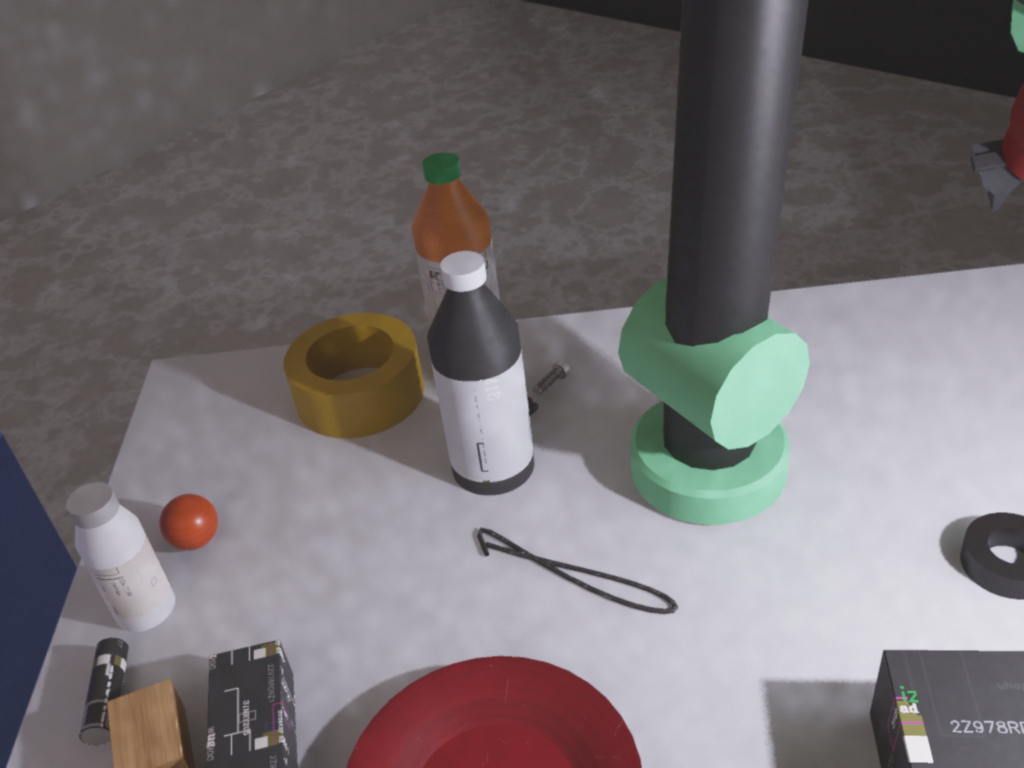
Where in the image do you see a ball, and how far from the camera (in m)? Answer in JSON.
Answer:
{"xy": [188, 522], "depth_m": 0.760}

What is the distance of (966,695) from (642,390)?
1.261 ft

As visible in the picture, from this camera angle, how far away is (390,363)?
863 millimetres

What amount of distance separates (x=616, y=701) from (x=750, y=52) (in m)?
0.395

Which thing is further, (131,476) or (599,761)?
(131,476)

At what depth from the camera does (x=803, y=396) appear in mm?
852

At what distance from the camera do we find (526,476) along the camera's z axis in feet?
2.644

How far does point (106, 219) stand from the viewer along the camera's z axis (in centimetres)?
282.8

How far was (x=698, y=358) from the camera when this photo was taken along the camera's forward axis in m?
0.681

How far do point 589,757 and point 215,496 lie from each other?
38.1cm

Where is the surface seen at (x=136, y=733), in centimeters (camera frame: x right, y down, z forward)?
(-22.9, 21.3, 62.9)

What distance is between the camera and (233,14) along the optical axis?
3203 millimetres

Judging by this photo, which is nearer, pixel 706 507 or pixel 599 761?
pixel 599 761

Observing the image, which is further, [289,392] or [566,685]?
[289,392]

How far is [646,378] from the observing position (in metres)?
0.726

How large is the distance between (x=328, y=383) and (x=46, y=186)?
2462 millimetres

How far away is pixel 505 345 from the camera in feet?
2.366

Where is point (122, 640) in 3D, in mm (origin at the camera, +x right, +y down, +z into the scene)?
(-266, 175, 706)
